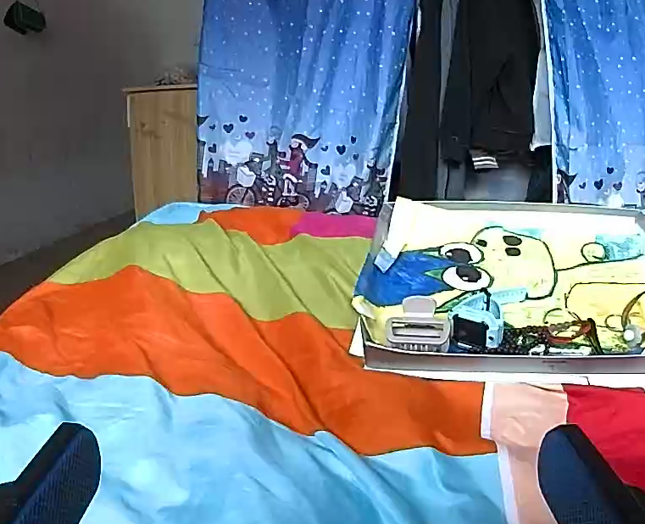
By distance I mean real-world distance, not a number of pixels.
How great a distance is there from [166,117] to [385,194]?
2.742 feet

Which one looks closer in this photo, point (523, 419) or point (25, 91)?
point (523, 419)

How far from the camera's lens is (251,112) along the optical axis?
57.09 inches

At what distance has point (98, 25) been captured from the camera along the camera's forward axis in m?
2.309

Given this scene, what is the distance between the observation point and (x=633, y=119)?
3.769 ft

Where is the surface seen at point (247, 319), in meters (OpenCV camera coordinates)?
(-0.081, 0.062, 0.558)

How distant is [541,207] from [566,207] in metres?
0.037

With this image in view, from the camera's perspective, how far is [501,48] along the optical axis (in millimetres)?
1237

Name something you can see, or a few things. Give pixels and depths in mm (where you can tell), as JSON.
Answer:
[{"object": "shallow tray", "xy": [528, 365], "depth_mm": 463}, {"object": "pale blue watch", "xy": [475, 323], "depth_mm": 475}, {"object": "white hair clip", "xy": [416, 330], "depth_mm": 488}, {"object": "thin hoop", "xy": [641, 311]}]

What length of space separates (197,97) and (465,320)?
119.8 centimetres

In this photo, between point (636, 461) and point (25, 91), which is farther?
point (25, 91)

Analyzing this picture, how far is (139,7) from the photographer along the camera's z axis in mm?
2557

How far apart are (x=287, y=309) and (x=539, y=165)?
112.2 cm

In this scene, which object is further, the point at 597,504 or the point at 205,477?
the point at 205,477

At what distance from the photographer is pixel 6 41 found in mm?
1807

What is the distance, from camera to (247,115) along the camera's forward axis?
1.452 m

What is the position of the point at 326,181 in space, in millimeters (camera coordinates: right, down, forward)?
(12, -221, 1431)

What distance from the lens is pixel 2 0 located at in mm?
1731
